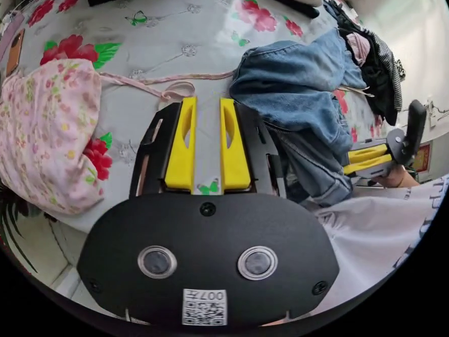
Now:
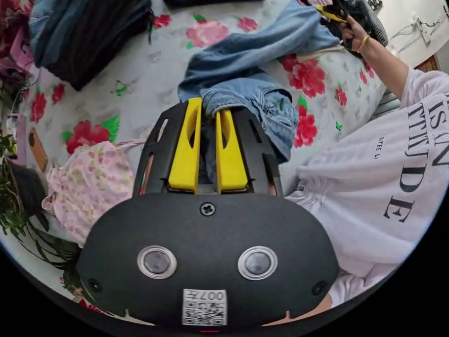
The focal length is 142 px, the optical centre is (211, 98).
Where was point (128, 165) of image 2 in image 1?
[97, 103]
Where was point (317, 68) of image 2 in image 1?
[343, 100]
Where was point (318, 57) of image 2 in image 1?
[345, 92]
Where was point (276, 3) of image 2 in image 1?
[322, 27]
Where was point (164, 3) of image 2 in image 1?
out of view
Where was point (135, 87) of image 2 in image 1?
[157, 23]
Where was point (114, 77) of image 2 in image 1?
[138, 6]
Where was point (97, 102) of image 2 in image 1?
[104, 22]
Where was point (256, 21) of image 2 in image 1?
[302, 30]
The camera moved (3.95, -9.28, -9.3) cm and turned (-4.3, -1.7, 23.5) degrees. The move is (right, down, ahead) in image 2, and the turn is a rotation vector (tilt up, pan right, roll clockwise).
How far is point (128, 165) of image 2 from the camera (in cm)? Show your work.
Same point in image 1: (97, 103)
Lens distortion: too large to triangulate
Depth ≈ 28.2 cm
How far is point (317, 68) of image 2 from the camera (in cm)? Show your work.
Same point in image 1: (343, 100)
Lens distortion: too large to triangulate
Depth ≈ 44.8 cm
